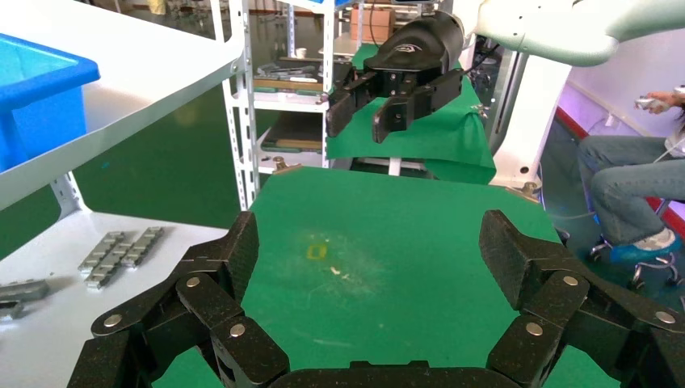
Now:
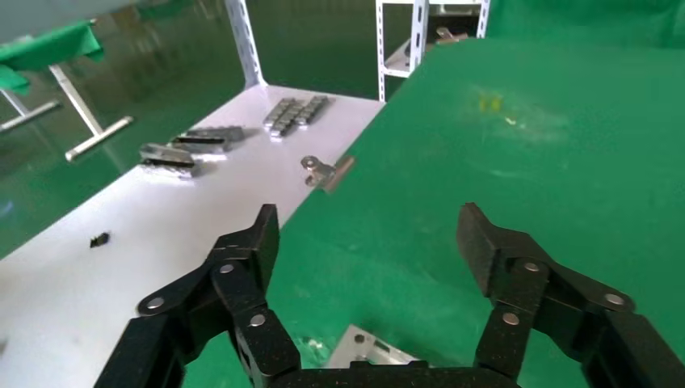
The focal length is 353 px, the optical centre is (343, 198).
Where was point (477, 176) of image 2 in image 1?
[302, 349]
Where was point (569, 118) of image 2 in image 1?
[384, 262]
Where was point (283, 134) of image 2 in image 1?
[103, 283]
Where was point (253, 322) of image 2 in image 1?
on the gripper
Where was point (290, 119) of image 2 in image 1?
[114, 262]
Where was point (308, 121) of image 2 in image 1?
[138, 263]
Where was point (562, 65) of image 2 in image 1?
[380, 200]
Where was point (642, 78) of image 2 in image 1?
[438, 212]
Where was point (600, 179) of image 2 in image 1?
[409, 335]
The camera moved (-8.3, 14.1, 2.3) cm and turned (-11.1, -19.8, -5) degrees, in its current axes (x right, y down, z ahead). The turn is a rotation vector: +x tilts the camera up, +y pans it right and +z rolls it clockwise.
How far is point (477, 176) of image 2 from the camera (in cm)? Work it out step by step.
In image 1: (302, 349)
Lens distortion: small
With the camera's turn undone = (302, 349) rotated by (11.1, 19.8, 5) degrees = (415, 276)
Shift in y = 276 − 176 = 100 px
Pixels from centre = 276 − 198 = 78 px
Depth = (focal length × move down − pixels from centre × move ahead) / shift = (353 × 14.1 − 78 × 2.3) / 100 = (4977.3 − 179.4) / 100 = 4797.9 / 100 = 48.0 cm
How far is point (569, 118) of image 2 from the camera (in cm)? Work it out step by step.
In image 1: (384, 262)
Lens distortion: small
With the camera's turn undone = (384, 262) rotated by (11.1, 19.8, 5) degrees = (513, 205)
Shift in y = 205 − 118 = 87 px
Pixels from centre = 205 − 198 = 7 px
Depth = (focal length × move down − pixels from centre × move ahead) / shift = (353 × 14.1 − 7 × 2.3) / 87 = (4977.3 − 16.1) / 87 = 4961.2 / 87 = 57.0 cm
